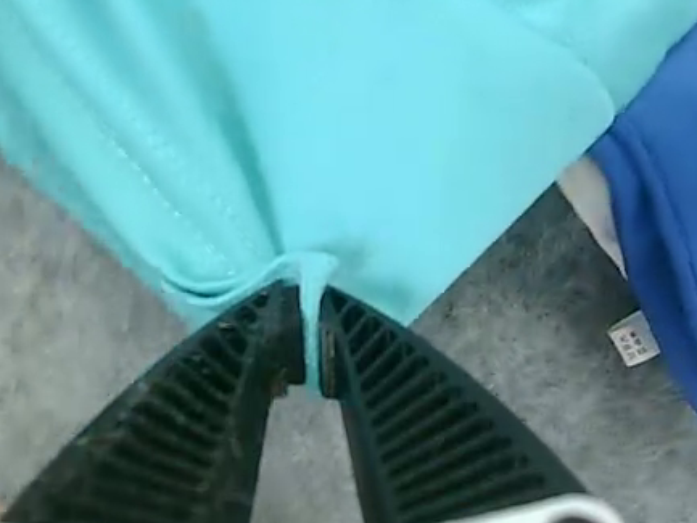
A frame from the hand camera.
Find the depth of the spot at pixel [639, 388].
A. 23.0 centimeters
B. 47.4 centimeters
A. 23.0 centimeters

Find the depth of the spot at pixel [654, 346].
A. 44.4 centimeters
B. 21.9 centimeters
B. 21.9 centimeters

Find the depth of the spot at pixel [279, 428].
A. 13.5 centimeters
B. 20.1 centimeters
B. 20.1 centimeters

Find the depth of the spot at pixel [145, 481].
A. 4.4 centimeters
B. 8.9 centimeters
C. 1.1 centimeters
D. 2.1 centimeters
B. 8.9 centimeters

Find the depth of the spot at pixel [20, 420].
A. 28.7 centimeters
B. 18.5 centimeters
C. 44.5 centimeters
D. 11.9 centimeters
B. 18.5 centimeters

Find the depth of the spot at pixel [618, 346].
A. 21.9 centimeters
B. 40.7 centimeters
A. 21.9 centimeters

